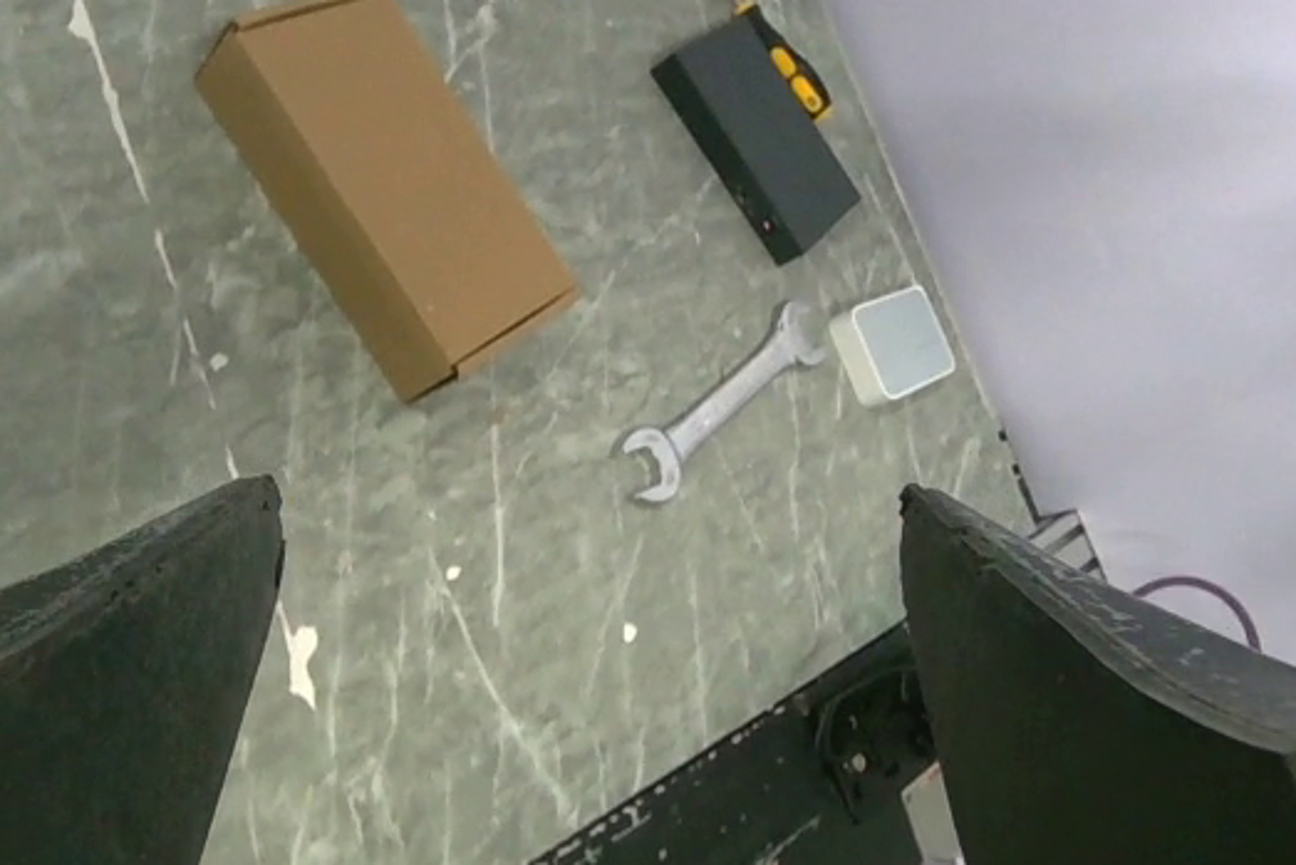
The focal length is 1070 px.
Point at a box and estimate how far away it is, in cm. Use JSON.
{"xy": [335, 110], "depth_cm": 47.9}
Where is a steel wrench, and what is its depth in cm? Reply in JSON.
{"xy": [789, 348], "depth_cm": 70.8}
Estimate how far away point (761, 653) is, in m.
0.61
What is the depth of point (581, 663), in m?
0.53
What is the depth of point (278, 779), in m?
0.42
